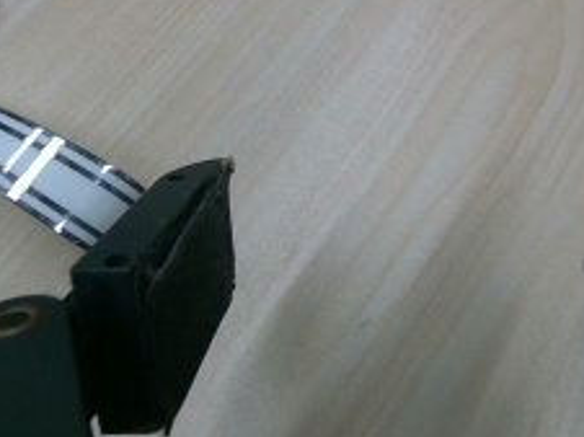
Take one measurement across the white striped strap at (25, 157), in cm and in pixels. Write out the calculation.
True size ≈ 1.6 cm
Endpoints: (4, 194), (42, 130)
Size in pixels = √((42 - 4)² + (194 - 130)²) = 74 px
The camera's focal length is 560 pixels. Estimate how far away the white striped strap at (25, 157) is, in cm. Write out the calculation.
Distance = focal length · true size / size in pixels = 560 · 1.6 / 74 = 12.1 cm
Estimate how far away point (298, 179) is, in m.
0.140
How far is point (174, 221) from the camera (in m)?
0.078
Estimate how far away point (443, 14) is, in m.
0.162
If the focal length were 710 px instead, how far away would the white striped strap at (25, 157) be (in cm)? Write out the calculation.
Distance = focal length · true size / size in pixels = 710 · 1.6 / 74 = 15.4 cm
